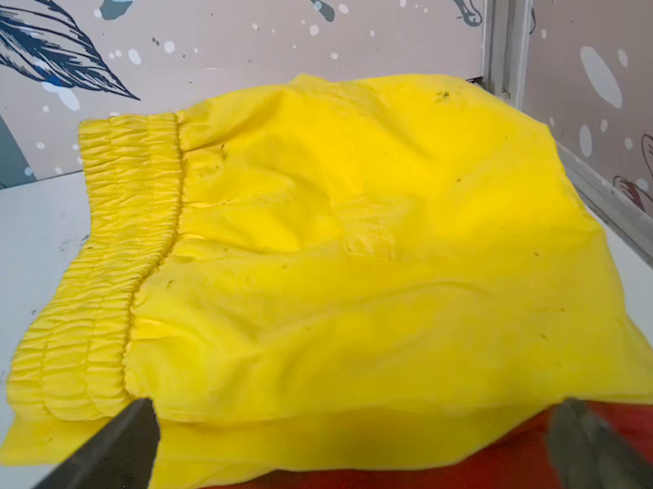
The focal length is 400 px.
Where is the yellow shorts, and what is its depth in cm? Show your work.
Location: (344, 277)
Edges: (46, 307), (605, 245)
Size in the image = √((605 − 46)² + (307 − 245)²) = 562 px
Physical size ≈ 25.6 cm
Depth = focal length × physical size ÷ size in the image = 400 × 25.6 ÷ 562 = 18.2 cm
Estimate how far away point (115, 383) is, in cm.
16.1
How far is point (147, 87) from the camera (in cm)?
45.6
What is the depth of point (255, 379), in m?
0.155
